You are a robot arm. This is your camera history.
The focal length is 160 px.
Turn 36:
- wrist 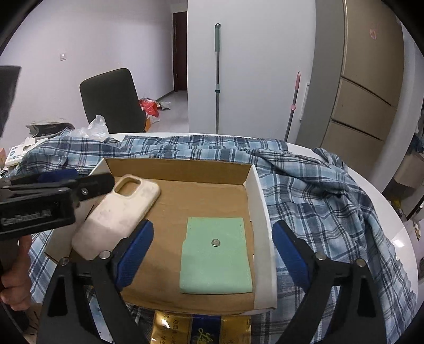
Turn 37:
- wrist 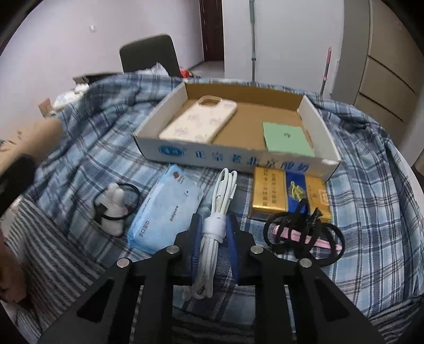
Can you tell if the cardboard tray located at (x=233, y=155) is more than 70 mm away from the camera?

yes

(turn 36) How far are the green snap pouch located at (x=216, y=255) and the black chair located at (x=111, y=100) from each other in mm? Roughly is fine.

1020 mm

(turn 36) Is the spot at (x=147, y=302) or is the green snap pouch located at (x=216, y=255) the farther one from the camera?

The green snap pouch located at (x=216, y=255) is the more distant one.

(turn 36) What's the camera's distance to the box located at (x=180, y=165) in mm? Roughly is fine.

Depth: 231 mm.

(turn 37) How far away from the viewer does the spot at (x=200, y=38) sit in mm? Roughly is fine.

It's about 2823 mm away.

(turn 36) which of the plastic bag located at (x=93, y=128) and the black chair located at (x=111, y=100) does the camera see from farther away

That would be the black chair.

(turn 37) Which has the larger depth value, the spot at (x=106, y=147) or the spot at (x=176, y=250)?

The spot at (x=106, y=147) is farther.

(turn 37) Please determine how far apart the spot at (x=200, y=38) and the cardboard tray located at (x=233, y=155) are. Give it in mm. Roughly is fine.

Around 4216 mm, point to point.

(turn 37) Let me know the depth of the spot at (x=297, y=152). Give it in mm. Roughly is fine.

The spot at (x=297, y=152) sits about 191 mm away.

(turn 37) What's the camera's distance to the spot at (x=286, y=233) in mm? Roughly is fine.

Approximately 125 mm.

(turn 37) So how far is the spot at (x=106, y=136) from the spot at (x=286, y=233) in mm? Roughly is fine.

approx 319 mm

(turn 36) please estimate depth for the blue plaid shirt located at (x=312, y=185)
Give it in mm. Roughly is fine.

Depth: 230 mm.

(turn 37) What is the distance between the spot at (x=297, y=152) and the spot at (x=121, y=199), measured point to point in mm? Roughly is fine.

About 215 mm.

